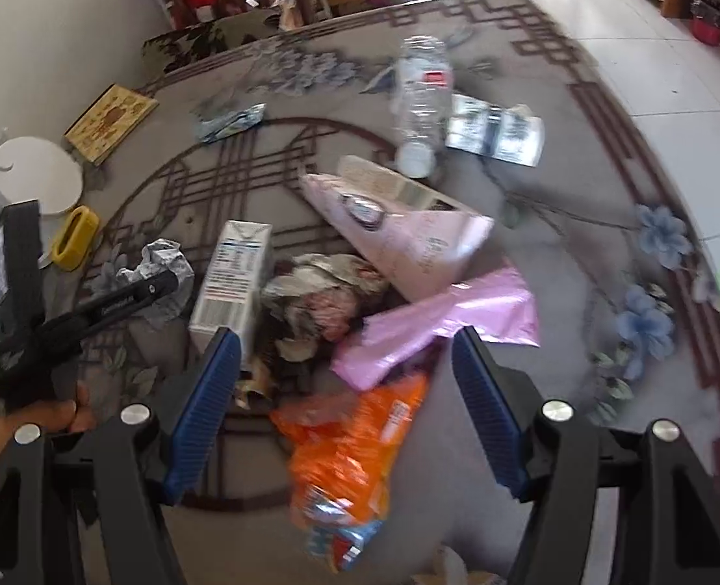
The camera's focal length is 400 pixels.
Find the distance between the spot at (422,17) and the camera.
approx. 49.2 centimetres
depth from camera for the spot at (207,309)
approx. 26.2 centimetres
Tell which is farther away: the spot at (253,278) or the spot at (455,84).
the spot at (455,84)
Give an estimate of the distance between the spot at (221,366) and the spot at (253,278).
approx. 18.2 centimetres
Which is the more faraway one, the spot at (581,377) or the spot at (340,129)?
the spot at (340,129)
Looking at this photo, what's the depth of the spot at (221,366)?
approx. 10.6 centimetres
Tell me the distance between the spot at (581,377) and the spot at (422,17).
approx. 53.3 centimetres
